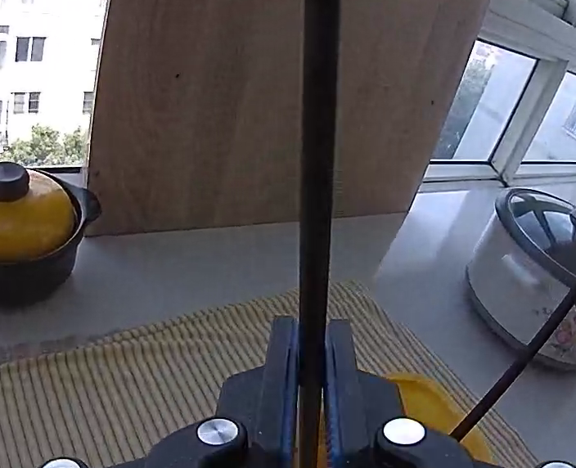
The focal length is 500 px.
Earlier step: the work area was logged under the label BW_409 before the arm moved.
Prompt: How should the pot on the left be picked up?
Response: Keep it level, holding its side handles

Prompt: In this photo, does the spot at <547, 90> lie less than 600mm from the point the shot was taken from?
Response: No

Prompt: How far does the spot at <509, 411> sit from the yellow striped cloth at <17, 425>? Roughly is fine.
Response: 525mm

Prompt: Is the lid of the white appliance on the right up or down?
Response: Down

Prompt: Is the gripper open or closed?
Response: Closed, or nearly so

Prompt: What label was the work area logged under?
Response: The work area was logged under the label BW_409.

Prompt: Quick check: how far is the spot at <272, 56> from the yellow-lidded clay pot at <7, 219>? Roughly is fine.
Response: 346mm

